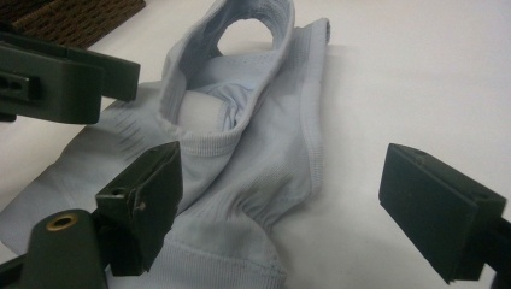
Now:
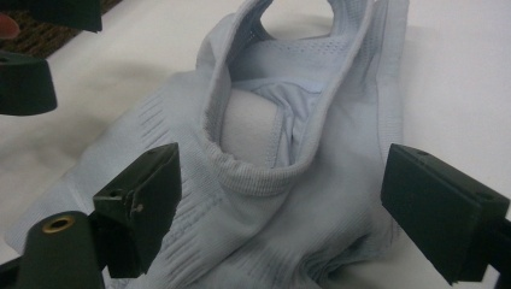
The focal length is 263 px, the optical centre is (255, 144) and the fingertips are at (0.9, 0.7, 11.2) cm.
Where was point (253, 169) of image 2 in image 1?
[197, 134]
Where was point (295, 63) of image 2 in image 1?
[239, 71]
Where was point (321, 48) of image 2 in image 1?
[259, 59]
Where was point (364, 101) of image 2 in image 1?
[292, 94]
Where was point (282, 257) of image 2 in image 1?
[223, 198]
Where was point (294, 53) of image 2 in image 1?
[239, 64]
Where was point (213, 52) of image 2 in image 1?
[170, 62]
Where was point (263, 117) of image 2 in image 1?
[211, 107]
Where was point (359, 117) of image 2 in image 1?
[288, 105]
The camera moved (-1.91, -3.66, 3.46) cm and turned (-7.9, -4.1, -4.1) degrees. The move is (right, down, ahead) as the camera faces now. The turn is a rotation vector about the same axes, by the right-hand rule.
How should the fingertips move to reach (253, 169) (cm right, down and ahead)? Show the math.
Match in image 1: (197, 134)
Lens distortion: small
Without the rotation = (197, 134) rotated by (7.9, 4.1, 4.1) degrees = (218, 94)
Parallax in y = 94 - 169 = -75 px
Pixels from centre = 94 - 144 = -50 px
Depth = (focal length * move down - pixels from centre * move ahead) / parallax = (263 * (-3.66) - (-50) * 3.46) / (-75) = (-962.58 - (-173)) / (-75) = -789.58 / (-75) = 10.5 cm
Right of the camera = (x - centre x) * depth / focal length = (253 - 255) * 10.5 / 263 = -0.1 cm
Down from the camera = (y - centre y) * depth / focal length = (169 - 144) * 10.5 / 263 = 1.0 cm
From the fingertips = (right, down, depth) - fingertips = (-0.1, 1.0, 10.5) - (0.9, 0.7, 11.2) = (-1.0, 0.3, -0.7) cm
Between the fingers? yes
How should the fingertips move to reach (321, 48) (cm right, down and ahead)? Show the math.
Match in image 1: (259, 59)
Lens distortion: small
Without the rotation = (259, 59) rotated by (7.9, 4.1, 4.1) degrees = (286, 18)
Parallax in x = 286 - 321 = -35 px
Pixels from centre = 286 - 255 = 31 px
Depth = (focal length * move right - pixels from centre * move ahead) / parallax = (263 * (-1.91) - 31 * 3.46) / (-35) = (-502.33 - 107.26) / (-35) = -609.59 / (-35) = 17.4 cm
Right of the camera = (x - centre x) * depth / focal length = (321 - 255) * 17.4 / 263 = 4.4 cm
Down from the camera = (y - centre y) * depth / focal length = (48 - 144) * 17.4 / 263 = -6.4 cm
From the fingertips = (right, down, depth) - fingertips = (4.4, -6.4, 17.4) - (0.9, 0.7, 11.2) = (3.5, -7.1, 6.2) cm
Between the fingers? no
